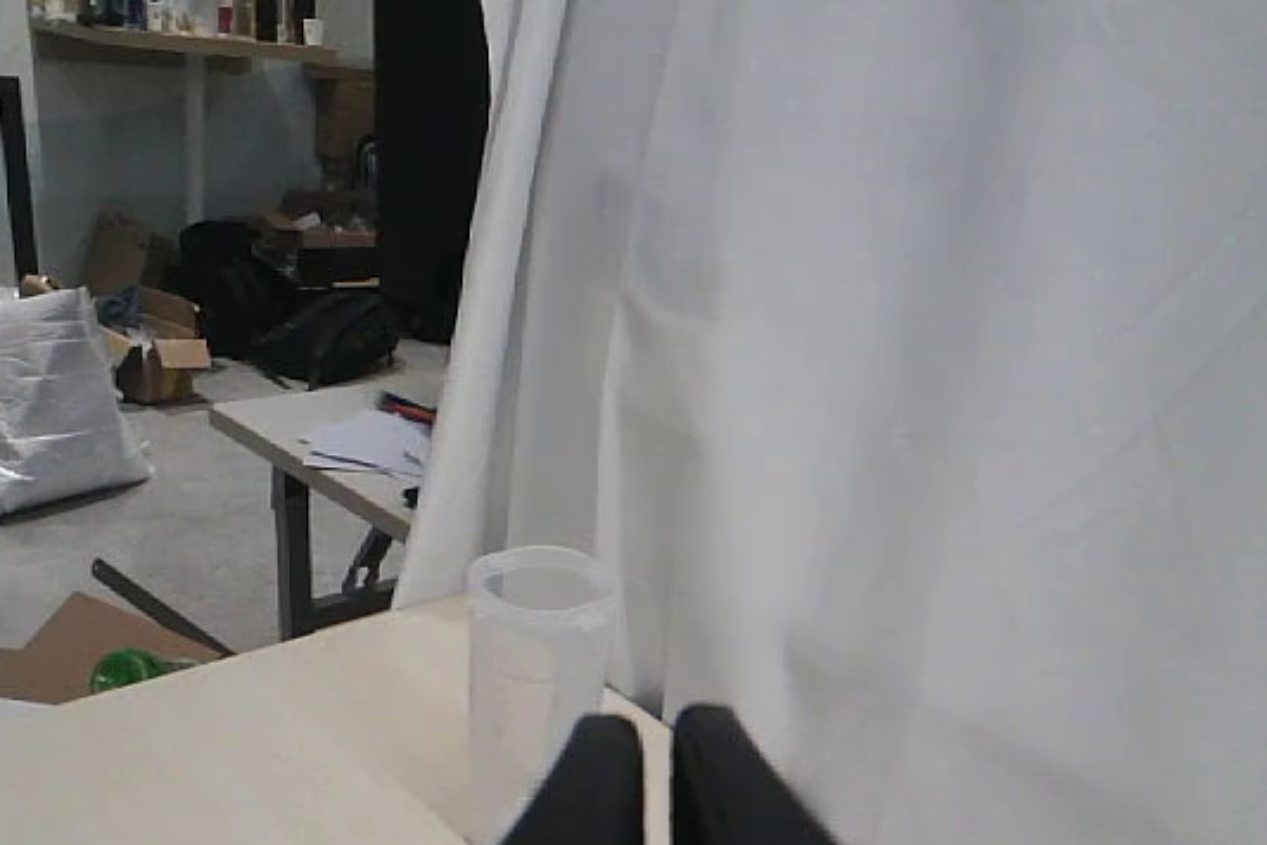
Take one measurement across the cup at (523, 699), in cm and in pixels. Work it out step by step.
Physical span ≈ 7.1 cm
Endpoints: (469, 699), (597, 700)
Apparent span = √((597 - 469)² + (700 - 699)²) = 128 px
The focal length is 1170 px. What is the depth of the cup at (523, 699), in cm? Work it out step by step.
Depth = focal length × physical span / apparent span = 1170 × 7.1 / 128 = 64.9 cm
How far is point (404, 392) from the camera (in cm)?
153.9
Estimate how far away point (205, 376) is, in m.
4.225
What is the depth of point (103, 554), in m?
2.902
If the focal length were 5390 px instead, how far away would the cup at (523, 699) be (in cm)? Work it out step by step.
Depth = focal length × physical span / apparent span = 5390 × 7.1 / 128 = 299.0 cm
